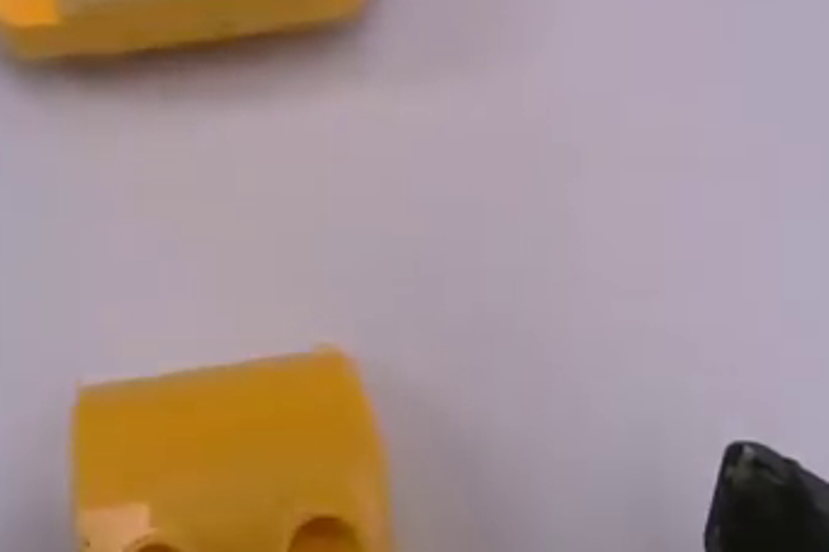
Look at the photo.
The block is located 0.2 inches from the end effector's fingertips.
